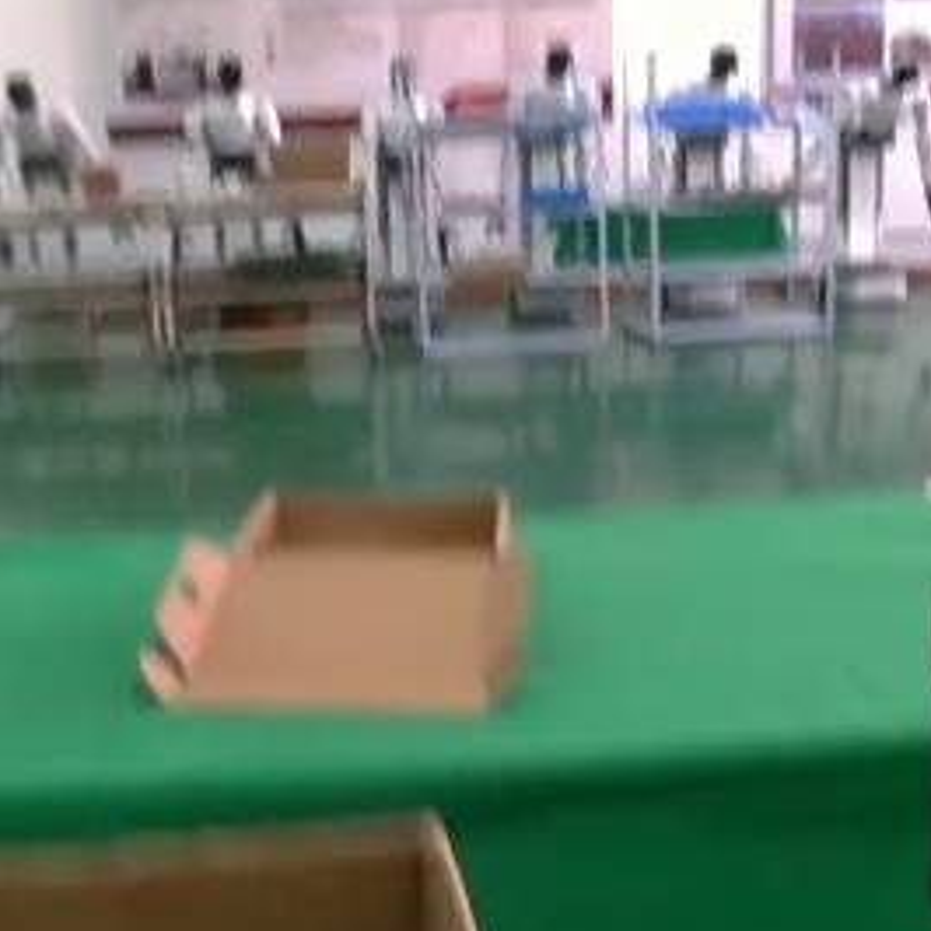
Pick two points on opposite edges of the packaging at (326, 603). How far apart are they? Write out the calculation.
True span ~ 29.4 cm
Edge pixels: (159, 603), (526, 603)
Span in the image = 526 - 159 = 367 px
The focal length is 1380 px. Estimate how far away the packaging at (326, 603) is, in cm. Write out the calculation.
Distance from the camera = focal length * true span / span in the image = 1380 * 29.4 / 367 = 110.6 cm
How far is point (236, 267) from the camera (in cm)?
658.6
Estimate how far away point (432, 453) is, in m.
4.890
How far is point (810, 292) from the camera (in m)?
6.670
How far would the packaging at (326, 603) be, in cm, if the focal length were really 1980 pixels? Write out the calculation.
Distance from the camera = focal length * true span / span in the image = 1980 * 29.4 / 367 = 158.6 cm
